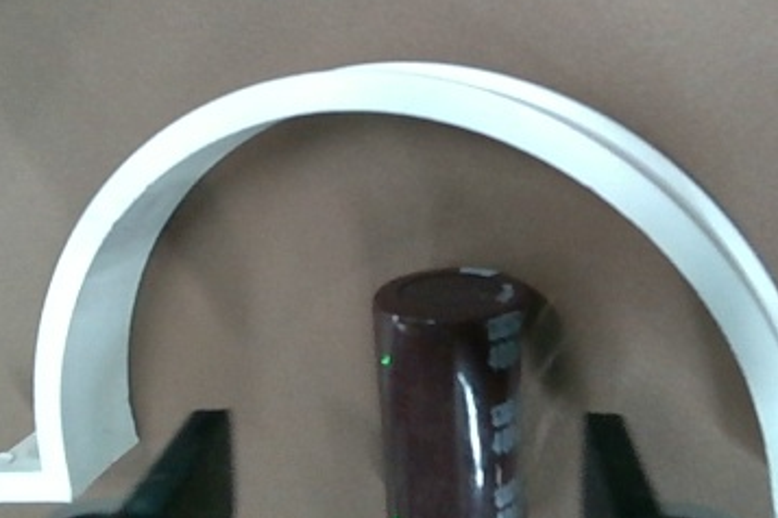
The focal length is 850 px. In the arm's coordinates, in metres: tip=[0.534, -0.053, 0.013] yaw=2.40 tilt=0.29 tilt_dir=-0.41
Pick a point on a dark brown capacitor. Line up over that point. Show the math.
Dark brown capacitor: at (458, 436)
Going straight down, the gripper lands at: (405, 478)
Error right in the picture ~ 0.014 m
Error up in the picture ~ 0.017 m
Picture right, in the arm's axes = (cos(yaw), sin(yaw)) = (cos(2.40), sin(2.40)) = (-0.737, 0.675)
Picture up, in the arm's axes = (-sin(yaw), cos(yaw)) = (-0.675, -0.737)
Move = error right * picture right + error up * picture up = 0.014 * (-0.737, 0.675) + 0.017 * (-0.675, -0.737) = (-0.022, -0.003) m
Target = tip + move = (0.534, -0.053) + (-0.022, -0.003) = (0.512, -0.056) m
Distance to move = sqrt((-0.022)**2 + (-0.003)**2) = 0.022 m
Lined up before the move (within 0.02 m)? 0.022 >= 0.02, so no
